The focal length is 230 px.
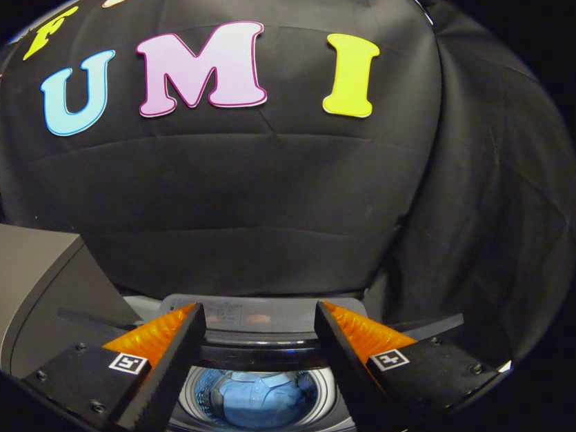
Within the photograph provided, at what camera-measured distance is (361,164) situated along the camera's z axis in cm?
60.6

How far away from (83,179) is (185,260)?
0.493 metres

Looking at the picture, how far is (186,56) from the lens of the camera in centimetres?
36.8

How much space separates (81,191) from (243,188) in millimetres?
566

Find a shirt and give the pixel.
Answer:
(261, 403)

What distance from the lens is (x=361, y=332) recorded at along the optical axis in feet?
0.343

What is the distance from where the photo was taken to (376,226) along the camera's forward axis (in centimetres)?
74.5

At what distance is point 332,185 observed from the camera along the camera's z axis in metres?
0.633

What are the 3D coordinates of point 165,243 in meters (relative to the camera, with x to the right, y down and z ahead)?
(-0.408, 0.108, 0.673)

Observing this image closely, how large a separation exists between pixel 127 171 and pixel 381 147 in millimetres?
732

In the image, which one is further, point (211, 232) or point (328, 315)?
point (211, 232)

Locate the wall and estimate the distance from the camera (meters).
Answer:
(241, 189), 0.604 meters

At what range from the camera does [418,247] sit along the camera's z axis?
0.706 m

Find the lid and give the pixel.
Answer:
(254, 317)

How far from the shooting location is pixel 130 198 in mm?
564

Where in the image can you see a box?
(20, 292)

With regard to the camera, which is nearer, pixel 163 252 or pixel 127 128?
pixel 127 128

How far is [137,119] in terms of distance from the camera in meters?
0.441

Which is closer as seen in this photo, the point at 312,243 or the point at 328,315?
the point at 328,315

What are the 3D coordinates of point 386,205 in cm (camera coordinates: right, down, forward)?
(32.7, -4.1, 69.8)

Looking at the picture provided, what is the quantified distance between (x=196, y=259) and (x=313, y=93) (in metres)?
0.689
